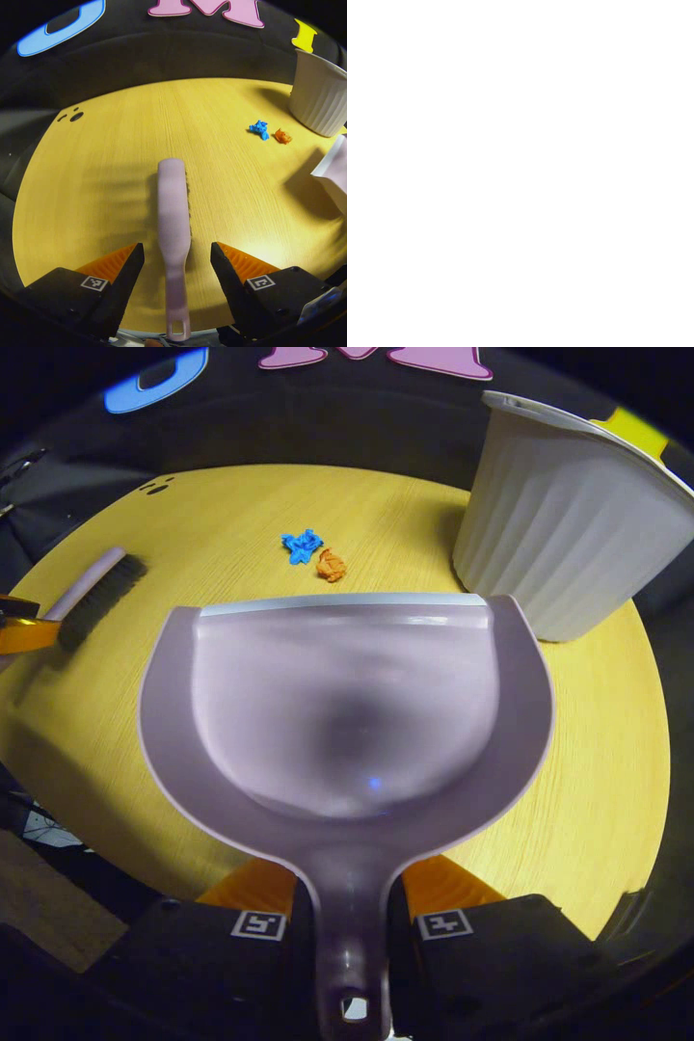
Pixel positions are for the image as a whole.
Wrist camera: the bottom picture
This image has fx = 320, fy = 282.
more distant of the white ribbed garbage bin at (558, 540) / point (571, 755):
point (571, 755)
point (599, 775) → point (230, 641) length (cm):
32.1
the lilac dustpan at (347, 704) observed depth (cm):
16.2
